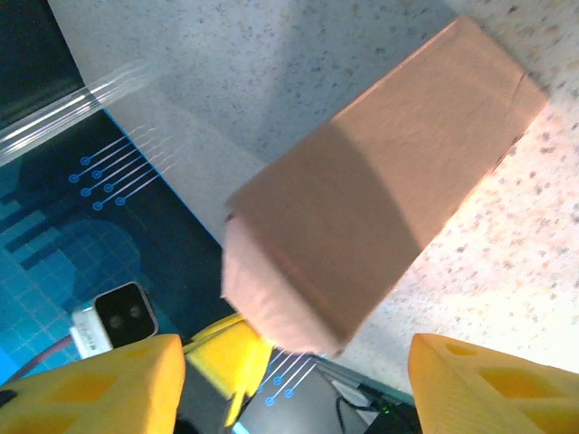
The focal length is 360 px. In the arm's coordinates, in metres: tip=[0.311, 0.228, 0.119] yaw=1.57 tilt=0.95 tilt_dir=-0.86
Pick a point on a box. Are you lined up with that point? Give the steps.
Box: at (330, 225)
Where the gripper would land, going straight down: (504, 142)
Offset right in the image ≈ -0.012 m
Offset up in the image ≈ 0.023 m (as if seen from straight overhead; perspective puts the point's pixel below the landing spot)
Image right, in the arm's axes = (cos(yaw), sin(yaw)) = (cos(1.57), sin(1.57)) = (0.001, 1.000)
Image up, in the arm's axes = (-sin(yaw), cos(yaw)) = (-1.000, 0.001)
Move = offset right · image right + offset up · image up = -0.012 · (0.001, 1.000) + 0.023 · (-1.000, 0.001) = (-0.023, -0.012) m
Target = tip + move = (0.311, 0.228) + (-0.023, -0.012) = (0.288, 0.216) m
Distance to move = √((-0.023)² + (-0.012)²) = 0.026 m
Lined up (within 0.02 m)? 0.026 ≥ 0.02, so no
